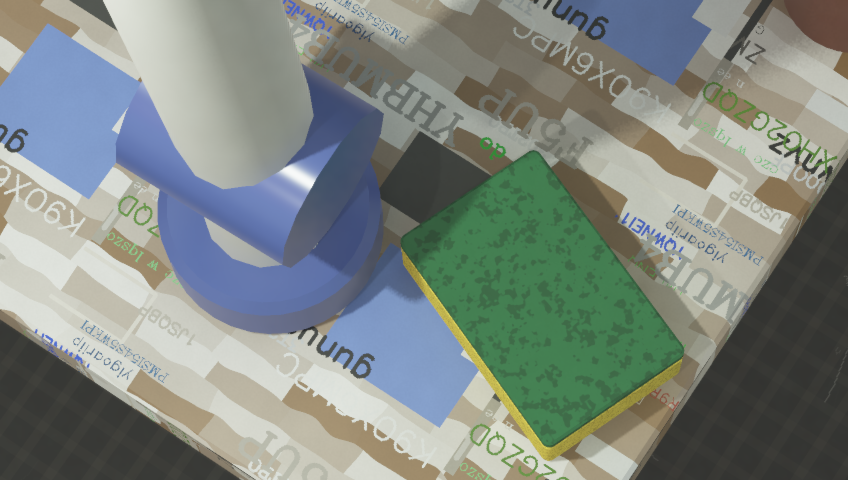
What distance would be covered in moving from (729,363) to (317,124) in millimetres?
815

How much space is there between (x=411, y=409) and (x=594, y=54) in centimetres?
15.8

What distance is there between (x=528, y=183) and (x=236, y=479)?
2.272ft

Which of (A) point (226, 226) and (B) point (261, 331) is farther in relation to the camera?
(B) point (261, 331)

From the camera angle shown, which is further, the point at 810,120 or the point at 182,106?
the point at 810,120

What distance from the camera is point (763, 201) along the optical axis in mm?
1086

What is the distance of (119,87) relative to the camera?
1106 millimetres

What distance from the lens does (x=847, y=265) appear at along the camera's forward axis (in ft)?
5.71

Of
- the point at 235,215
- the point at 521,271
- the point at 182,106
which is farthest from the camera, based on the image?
the point at 521,271

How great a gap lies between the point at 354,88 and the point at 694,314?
6.23 inches

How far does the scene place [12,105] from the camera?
43.51 inches

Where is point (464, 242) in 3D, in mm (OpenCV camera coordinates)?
(15, 1, 1053)

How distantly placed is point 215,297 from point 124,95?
4.11 inches

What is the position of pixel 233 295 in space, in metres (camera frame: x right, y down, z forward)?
(-0.070, 0.020, 1.045)

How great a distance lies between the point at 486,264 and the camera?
3.446ft

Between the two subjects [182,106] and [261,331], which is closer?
[182,106]

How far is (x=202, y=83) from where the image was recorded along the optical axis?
838 mm

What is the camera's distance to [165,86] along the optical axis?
850 millimetres

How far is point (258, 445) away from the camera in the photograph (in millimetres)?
1065

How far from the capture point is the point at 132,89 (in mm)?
1106

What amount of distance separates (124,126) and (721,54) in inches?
10.28

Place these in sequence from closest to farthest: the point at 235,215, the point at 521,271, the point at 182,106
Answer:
the point at 182,106 < the point at 235,215 < the point at 521,271

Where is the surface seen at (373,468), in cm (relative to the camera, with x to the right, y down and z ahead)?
(-1.9, 8.5, 106.1)
